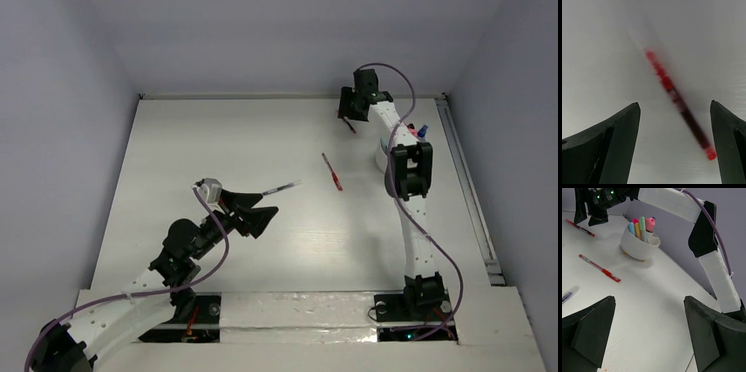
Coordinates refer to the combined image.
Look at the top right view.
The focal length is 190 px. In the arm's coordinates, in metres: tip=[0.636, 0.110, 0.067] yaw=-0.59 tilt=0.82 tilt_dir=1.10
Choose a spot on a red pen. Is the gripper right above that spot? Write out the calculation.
Red pen: pixel (678, 103)
Where the gripper would land: (679, 99)
Gap right in the picture ≈ -0.002 m
Gap up in the picture ≈ -0.005 m
Picture right, in the arm's axes = (cos(yaw), sin(yaw)) = (cos(-0.59), sin(-0.59)) = (0.831, -0.556)
Picture up, in the arm's axes = (-sin(yaw), cos(yaw)) = (0.556, 0.831)
Move = gap right · picture right + gap up · picture up = -0.002 · (0.831, -0.556) + (-0.005) · (0.556, 0.831) = (-0.004, -0.003) m
New position = tip + move = (0.636, 0.110) + (-0.004, -0.003) = (0.632, 0.107) m
Distance to move = √((-0.004)² + (-0.003)²) = 0.005 m
Lined up (within 0.02 m)? 0.005 < 0.02, so yes
